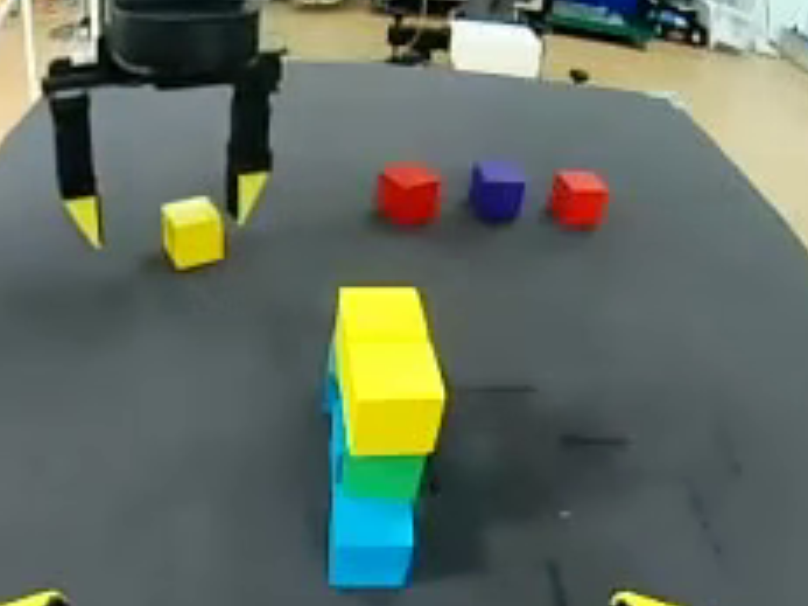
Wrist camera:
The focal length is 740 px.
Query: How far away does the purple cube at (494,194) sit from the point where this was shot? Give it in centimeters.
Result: roughly 50.9 cm
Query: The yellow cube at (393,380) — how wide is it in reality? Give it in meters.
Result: roughly 0.032 m
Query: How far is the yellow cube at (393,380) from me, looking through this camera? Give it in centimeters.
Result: roughly 24.9 cm
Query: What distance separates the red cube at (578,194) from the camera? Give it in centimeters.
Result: roughly 50.9 cm
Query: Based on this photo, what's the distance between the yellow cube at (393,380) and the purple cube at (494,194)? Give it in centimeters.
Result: roughly 29.7 cm
